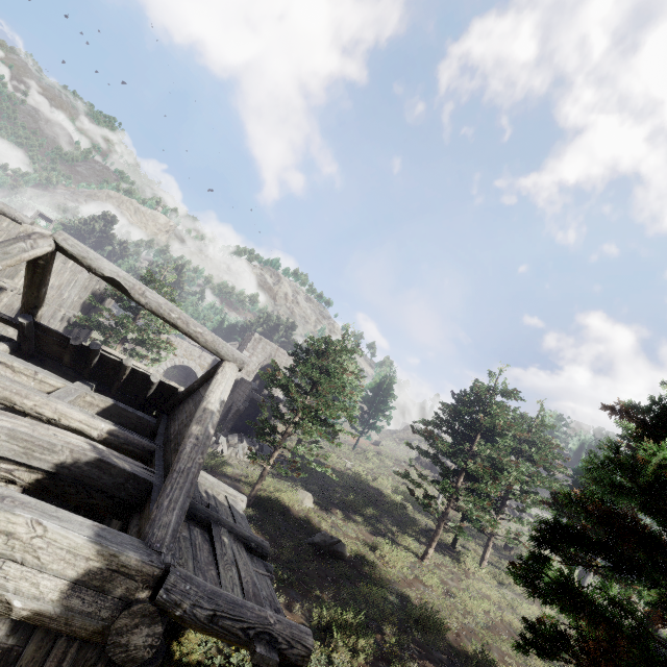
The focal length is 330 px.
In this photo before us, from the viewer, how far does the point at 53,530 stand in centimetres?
348

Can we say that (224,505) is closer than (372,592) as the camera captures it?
Yes

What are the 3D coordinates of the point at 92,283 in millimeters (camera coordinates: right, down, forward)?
(-13904, -2853, 19219)

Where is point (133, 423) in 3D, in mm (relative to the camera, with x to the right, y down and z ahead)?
(-5587, 2524, 9336)

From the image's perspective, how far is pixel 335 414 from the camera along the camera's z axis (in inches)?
584

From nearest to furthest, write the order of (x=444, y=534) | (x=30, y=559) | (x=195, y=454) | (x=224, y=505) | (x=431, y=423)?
(x=30, y=559) < (x=195, y=454) < (x=224, y=505) < (x=431, y=423) < (x=444, y=534)

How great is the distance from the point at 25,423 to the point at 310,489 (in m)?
18.4

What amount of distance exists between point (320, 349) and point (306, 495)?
341 inches

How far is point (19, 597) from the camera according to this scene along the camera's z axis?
3258 millimetres

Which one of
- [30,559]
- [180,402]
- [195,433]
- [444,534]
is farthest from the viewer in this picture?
[444,534]

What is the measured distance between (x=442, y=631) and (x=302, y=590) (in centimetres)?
561

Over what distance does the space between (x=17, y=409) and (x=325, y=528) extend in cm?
1485

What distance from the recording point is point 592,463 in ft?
9.20

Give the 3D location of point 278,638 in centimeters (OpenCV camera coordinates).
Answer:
(-72, 403, 441)

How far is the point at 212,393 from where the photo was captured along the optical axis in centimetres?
723

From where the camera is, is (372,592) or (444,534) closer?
(372,592)

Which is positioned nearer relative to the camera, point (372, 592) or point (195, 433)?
point (195, 433)

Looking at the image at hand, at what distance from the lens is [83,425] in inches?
281

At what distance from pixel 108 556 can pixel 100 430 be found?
4453 mm

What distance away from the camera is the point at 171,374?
46062 millimetres

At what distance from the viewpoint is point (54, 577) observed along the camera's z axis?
3445mm

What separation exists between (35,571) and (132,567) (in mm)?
873

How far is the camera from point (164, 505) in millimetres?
4617
